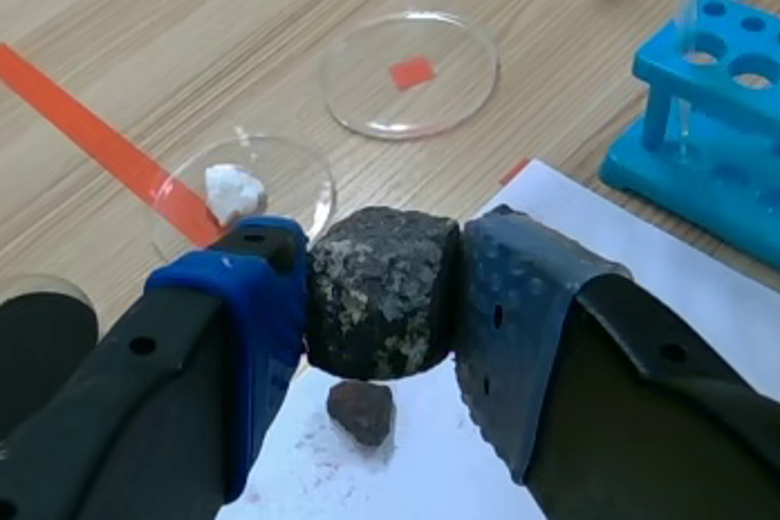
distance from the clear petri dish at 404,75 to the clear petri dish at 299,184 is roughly 89 mm
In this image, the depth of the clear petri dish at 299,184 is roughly 434 mm.
